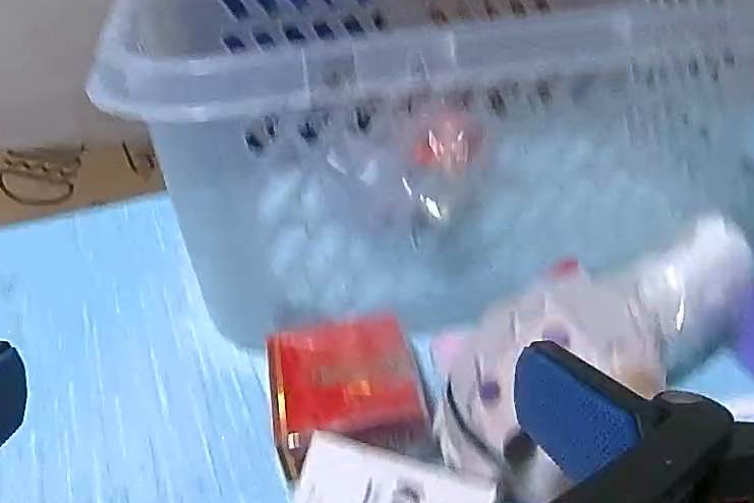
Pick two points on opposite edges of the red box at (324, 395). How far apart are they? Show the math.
Physical span ~ 4.9 cm
Opposite edges: (272, 408), (420, 374)
Apparent span = sqrt((420 - 272)**2 + (408 - 374)**2) = 152 px
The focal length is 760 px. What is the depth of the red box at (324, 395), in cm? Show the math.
Distance = focal length * physical span / apparent span = 760 * 4.9 / 152 = 24.5 cm
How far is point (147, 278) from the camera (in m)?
0.355
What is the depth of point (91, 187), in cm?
102.7
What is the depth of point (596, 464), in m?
0.102
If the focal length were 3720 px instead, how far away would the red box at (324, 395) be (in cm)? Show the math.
Distance = focal length * physical span / apparent span = 3720 * 4.9 / 152 = 119.9 cm
